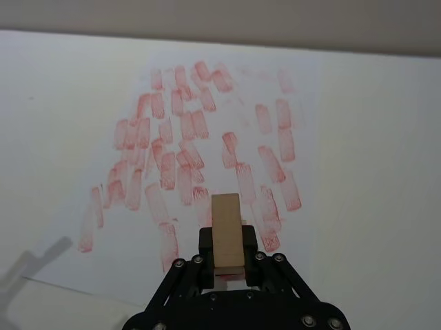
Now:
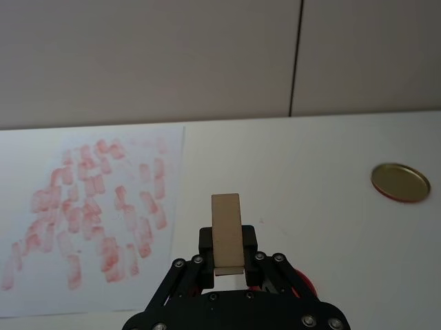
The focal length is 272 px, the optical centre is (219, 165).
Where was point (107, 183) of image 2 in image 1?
[211, 125]
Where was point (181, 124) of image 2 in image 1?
[313, 53]
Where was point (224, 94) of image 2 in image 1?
[398, 11]
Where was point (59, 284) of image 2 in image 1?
[150, 262]
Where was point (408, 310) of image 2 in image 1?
out of view
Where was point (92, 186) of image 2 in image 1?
[191, 126]
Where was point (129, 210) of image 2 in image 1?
[244, 170]
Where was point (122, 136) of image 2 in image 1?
[229, 60]
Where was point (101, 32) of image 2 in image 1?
out of view
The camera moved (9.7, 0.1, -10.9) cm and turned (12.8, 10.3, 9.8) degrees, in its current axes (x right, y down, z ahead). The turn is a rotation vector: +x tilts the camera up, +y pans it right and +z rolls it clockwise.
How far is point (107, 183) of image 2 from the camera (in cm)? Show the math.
Match in image 1: (211, 125)
Lens distortion: small
Corrected for the turn = (211, 125) rotated by (-12.8, -10.3, -9.8) degrees = (160, 192)
Parallax in x = 160 - 107 = 53 px
Pixels from centre = 160 - 219 = -59 px
Depth = (focal length * move right - pixels from centre * move ahead) / parallax = (272 * 9.7 - (-59) * (-10.9)) / 53 = (2638.4 - 643.1) / 53 = 1995.3 / 53 = 37.6 cm
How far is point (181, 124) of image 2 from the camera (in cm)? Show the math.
Match in image 1: (313, 53)
Lens distortion: small
Corrected for the turn = (313, 53) rotated by (-12.8, -10.3, -9.8) degrees = (244, 113)
Parallax in x = 244 - 181 = 63 px
Pixels from centre = 244 - 219 = 25 px
Depth = (focal length * move right - pixels from centre * move ahead) / parallax = (272 * 9.7 - 25 * (-10.9)) / 63 = (2638.4 - (-272.5)) / 63 = 2910.9 / 63 = 46.2 cm
